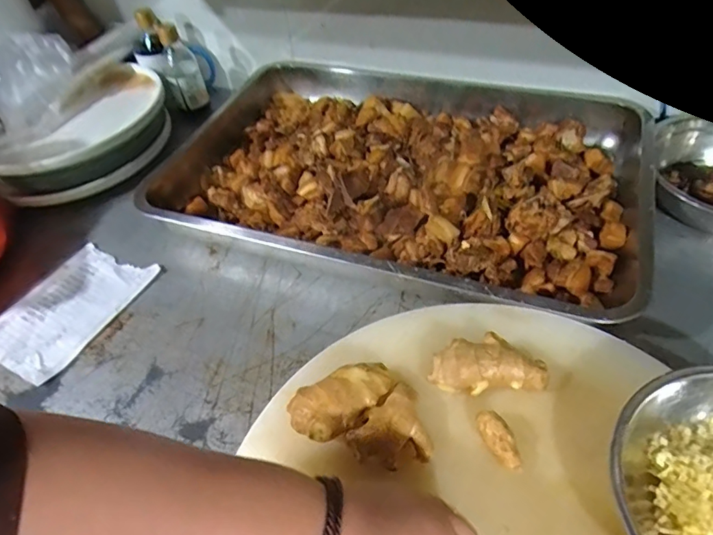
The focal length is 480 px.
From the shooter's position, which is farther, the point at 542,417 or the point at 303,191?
the point at 303,191

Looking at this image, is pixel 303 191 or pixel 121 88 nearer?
pixel 303 191

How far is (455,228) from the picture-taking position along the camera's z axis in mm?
557

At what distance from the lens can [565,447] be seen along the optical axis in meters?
0.378

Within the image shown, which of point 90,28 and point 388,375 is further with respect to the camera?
point 90,28

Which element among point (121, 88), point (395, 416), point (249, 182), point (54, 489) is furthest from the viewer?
point (121, 88)

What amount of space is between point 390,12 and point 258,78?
22.7 cm

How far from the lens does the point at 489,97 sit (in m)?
0.720

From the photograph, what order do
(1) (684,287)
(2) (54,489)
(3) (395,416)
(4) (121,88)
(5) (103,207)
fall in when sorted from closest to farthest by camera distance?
(2) (54,489), (3) (395,416), (1) (684,287), (5) (103,207), (4) (121,88)

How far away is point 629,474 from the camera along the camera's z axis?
0.348 metres

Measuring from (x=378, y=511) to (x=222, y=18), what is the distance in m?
0.782

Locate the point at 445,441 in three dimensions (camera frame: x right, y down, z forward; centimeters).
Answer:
(7.1, 14.0, 38.7)

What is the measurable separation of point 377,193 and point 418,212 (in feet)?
0.239

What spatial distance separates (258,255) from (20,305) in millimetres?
294

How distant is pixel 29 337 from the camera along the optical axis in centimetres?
55.3

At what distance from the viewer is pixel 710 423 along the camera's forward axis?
36.3cm

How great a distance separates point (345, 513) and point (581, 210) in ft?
1.460

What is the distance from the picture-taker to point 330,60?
2.513ft

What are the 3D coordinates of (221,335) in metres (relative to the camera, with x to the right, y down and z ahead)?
(-0.150, 0.075, 0.531)

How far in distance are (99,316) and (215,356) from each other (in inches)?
6.42

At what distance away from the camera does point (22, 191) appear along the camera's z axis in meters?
0.668

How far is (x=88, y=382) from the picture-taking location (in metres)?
0.508

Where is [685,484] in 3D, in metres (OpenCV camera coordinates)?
(0.229, 0.151, 0.334)
